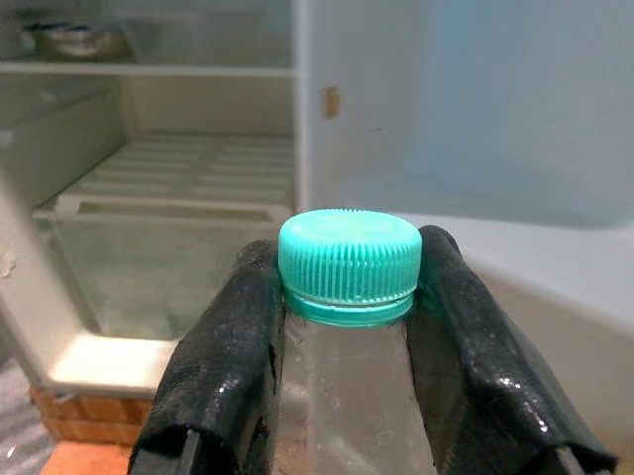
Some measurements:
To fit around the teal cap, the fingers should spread 2.8 centimetres.
